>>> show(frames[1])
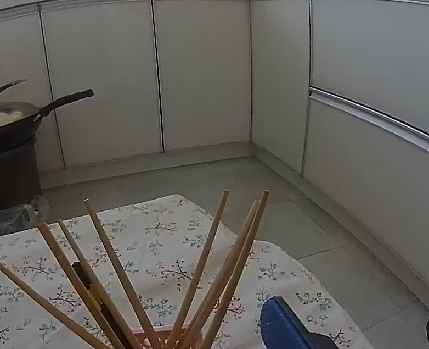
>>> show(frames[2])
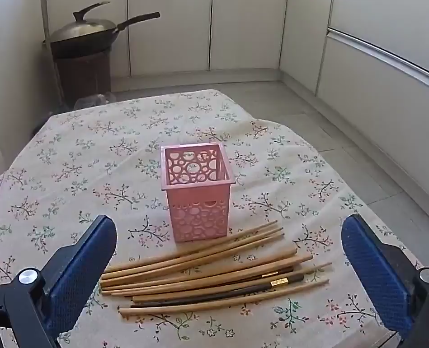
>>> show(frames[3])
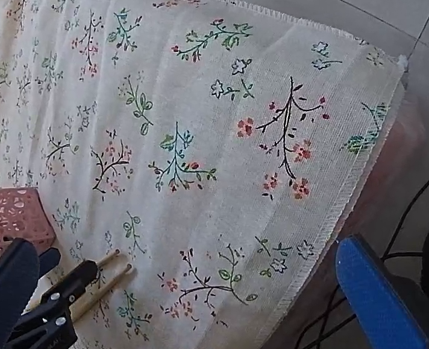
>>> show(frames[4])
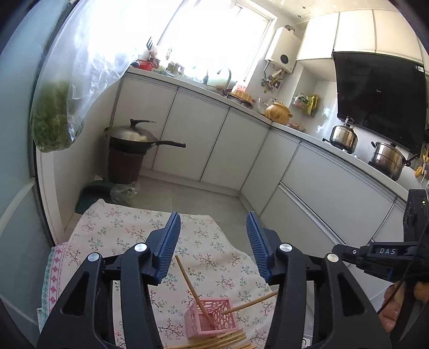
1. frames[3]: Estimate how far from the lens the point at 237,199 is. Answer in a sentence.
Looking through the camera, the point at 237,199 is about 0.21 meters away.
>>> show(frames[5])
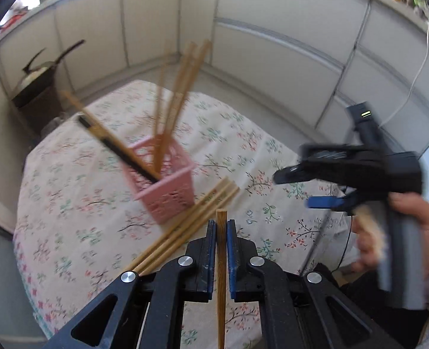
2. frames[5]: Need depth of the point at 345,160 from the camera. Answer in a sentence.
The distance from the camera to the point at 345,160 is 0.12 meters.
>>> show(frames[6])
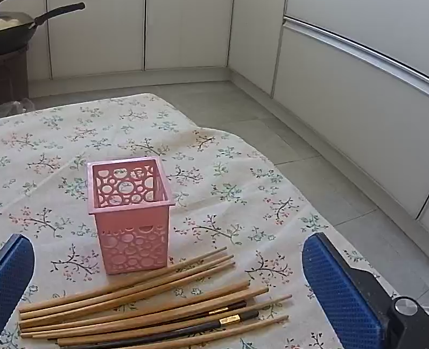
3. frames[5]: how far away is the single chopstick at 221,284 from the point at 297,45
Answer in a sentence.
In the real scene, the point at 297,45 and the single chopstick at 221,284 are separated by 0.80 meters, point to point.
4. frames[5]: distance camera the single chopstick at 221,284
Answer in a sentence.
Looking through the camera, the single chopstick at 221,284 is about 0.11 meters away.
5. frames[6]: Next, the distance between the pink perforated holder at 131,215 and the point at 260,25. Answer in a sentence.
The point at 260,25 lies at a distance from the pink perforated holder at 131,215 of about 1.14 meters.
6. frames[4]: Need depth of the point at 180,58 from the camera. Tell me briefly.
The point at 180,58 is at a depth of 1.36 meters.
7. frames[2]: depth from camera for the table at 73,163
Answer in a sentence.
From where the picture was taken, the table at 73,163 is about 0.46 meters away.
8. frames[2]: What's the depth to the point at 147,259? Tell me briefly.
The camera depth at the point at 147,259 is 0.32 meters.
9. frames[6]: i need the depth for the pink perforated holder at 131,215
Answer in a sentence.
The distance from the camera to the pink perforated holder at 131,215 comes out to 0.29 meters.
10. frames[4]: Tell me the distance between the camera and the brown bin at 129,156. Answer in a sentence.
The camera sees the brown bin at 129,156 at a depth of 0.84 meters.
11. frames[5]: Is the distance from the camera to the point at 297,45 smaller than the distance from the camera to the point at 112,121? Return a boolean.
false
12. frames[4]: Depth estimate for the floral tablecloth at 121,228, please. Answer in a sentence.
Looking through the camera, the floral tablecloth at 121,228 is about 0.41 meters away.
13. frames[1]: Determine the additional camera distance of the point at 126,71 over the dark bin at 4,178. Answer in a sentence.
With the dark bin at 4,178 set to zero depth, the point at 126,71 sits at 0.30 meters.
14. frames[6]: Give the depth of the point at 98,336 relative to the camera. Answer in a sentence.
From where the picture was taken, the point at 98,336 is about 0.27 meters away.
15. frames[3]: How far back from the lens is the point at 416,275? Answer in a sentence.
From where the picture was taken, the point at 416,275 is about 0.37 meters away.
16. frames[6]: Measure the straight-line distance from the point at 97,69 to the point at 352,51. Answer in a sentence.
Measured point to point, the point at 97,69 and the point at 352,51 are 0.99 meters apart.
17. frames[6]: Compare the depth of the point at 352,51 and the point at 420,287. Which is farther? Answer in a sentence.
As for the point at 352,51 and the point at 420,287, the farther away is the point at 352,51.
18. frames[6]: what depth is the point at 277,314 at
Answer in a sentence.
Relative to the camera, the point at 277,314 sits at a depth of 0.32 meters.
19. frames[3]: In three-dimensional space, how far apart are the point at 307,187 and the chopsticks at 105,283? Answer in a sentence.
The Euclidean distance from the point at 307,187 to the chopsticks at 105,283 measures 0.20 meters.
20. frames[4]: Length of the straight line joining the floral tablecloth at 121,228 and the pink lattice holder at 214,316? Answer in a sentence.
The 3D distance between the floral tablecloth at 121,228 and the pink lattice holder at 214,316 comes to 0.35 meters.
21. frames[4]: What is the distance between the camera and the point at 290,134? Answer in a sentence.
In camera coordinates, the point at 290,134 has a depth of 1.08 meters.
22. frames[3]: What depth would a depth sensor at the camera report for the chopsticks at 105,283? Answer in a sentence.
Judging by eye, the chopsticks at 105,283 are 0.29 meters from the camera.
